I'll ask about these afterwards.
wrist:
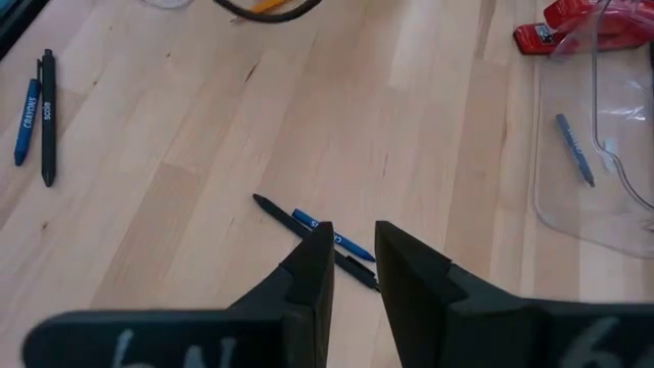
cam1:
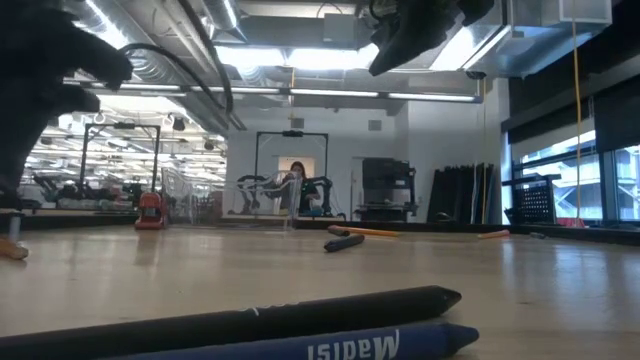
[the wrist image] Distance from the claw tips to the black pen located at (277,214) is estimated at 0.20 m.
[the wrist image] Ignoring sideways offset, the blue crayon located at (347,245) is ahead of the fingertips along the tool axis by 0.17 m.
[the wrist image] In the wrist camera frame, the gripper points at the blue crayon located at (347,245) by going down.
